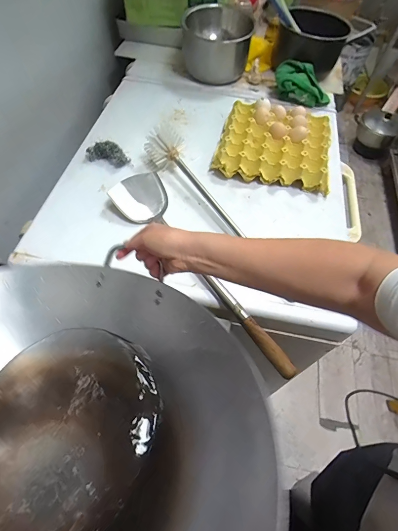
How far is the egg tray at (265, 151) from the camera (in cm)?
85.1
